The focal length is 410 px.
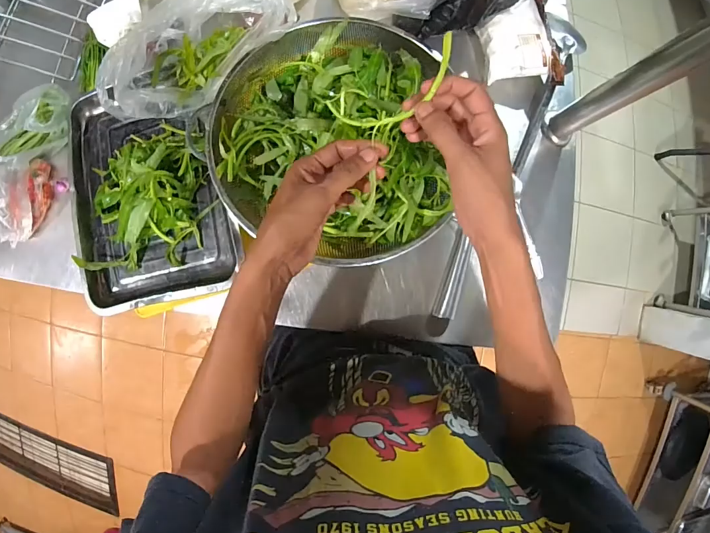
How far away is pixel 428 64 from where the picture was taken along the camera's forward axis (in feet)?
1.496

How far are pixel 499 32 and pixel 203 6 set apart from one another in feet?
1.315

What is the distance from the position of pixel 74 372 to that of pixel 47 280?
3.796 feet

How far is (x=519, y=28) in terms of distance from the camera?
0.481 m

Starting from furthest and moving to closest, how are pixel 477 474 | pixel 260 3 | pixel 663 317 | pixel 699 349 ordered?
1. pixel 663 317
2. pixel 699 349
3. pixel 260 3
4. pixel 477 474

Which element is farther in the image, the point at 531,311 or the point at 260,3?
the point at 260,3

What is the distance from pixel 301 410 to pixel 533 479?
24.1 cm

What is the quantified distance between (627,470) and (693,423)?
46.6cm

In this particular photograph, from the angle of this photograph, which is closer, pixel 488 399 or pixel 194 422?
pixel 194 422

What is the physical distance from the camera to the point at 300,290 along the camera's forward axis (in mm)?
550

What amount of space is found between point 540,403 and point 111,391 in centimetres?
164.0

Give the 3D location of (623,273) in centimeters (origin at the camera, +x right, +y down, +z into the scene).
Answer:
(112.2, 2.0, 142.8)

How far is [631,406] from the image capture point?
146.7 centimetres

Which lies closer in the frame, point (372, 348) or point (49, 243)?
point (372, 348)

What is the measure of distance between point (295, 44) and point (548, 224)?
1.460 ft

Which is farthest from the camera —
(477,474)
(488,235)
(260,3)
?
(260,3)

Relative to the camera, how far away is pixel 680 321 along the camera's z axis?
1.197m

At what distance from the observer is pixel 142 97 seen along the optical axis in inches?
17.22

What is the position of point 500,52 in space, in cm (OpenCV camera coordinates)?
(21.0, -30.7, 49.8)

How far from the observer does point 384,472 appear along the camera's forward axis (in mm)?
275

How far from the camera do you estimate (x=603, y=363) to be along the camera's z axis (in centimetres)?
142.5

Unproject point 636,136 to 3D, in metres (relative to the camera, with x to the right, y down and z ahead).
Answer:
(1.266, -0.589, 1.437)

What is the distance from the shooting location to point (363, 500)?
9.66 inches
